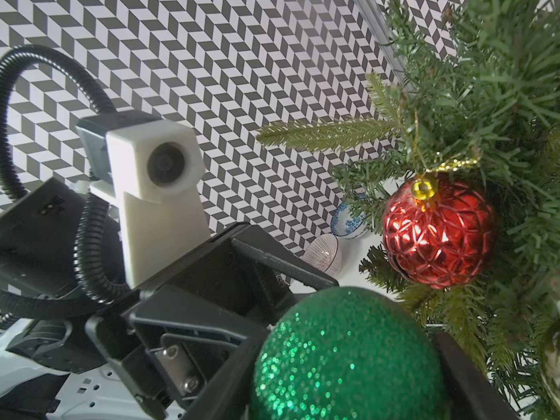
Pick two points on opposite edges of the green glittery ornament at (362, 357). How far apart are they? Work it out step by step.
Physical size ≈ 5.0 cm
Endpoints: (258, 357), (438, 357)
Apparent size = 438 - 258 = 180 px
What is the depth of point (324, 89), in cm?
70.4
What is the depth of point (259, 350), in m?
0.090
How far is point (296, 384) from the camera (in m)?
0.067
